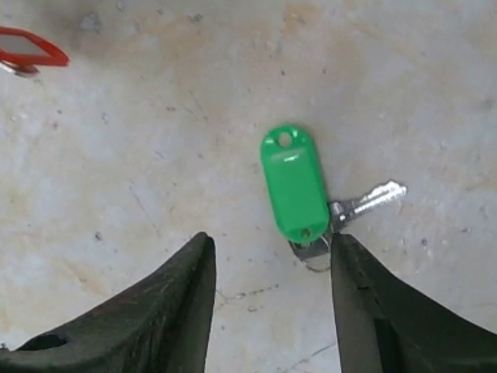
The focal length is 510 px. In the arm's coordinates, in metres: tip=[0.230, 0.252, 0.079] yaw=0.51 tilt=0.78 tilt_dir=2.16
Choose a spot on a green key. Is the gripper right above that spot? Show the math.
Green key: pixel (287, 149)
Where the gripper would land: (289, 208)
Offset right in the image ~ -0.001 m
Offset up in the image ~ 0.023 m
Image right, in the arm's axes = (cos(yaw), sin(yaw)) = (cos(0.51), sin(0.51)) = (0.873, 0.488)
Image up, in the arm's axes = (-sin(yaw), cos(yaw)) = (-0.488, 0.873)
Move = offset right * image right + offset up * image up = -0.001 * (0.873, 0.488) + 0.023 * (-0.488, 0.873) = (-0.012, 0.020) m
New position = tip + move = (0.230, 0.252) + (-0.012, 0.020) = (0.218, 0.272) m
Length of the move = sqrt((-0.012)**2 + 0.020**2) = 0.023 m
Lined up (within 0.02 m)? 0.023 >= 0.02, so no
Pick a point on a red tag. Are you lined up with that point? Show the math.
Red tag: pixel (17, 47)
Where the gripper would land: (289, 208)
Offset right in the image ~ -0.092 m
Offset up in the image ~ 0.058 m
Image right, in the arm's axes = (cos(yaw), sin(yaw)) = (cos(0.51), sin(0.51)) = (0.873, 0.488)
Image up, in the arm's axes = (-sin(yaw), cos(yaw)) = (-0.488, 0.873)
Move = offset right * image right + offset up * image up = -0.092 * (0.873, 0.488) + 0.058 * (-0.488, 0.873) = (-0.109, 0.006) m
New position = tip + move = (0.230, 0.252) + (-0.109, 0.006) = (0.121, 0.258) m
Length of the move = sqrt((-0.109)**2 + 0.006**2) = 0.109 m
Lined up (within 0.02 m)? 0.109 >= 0.02, so no
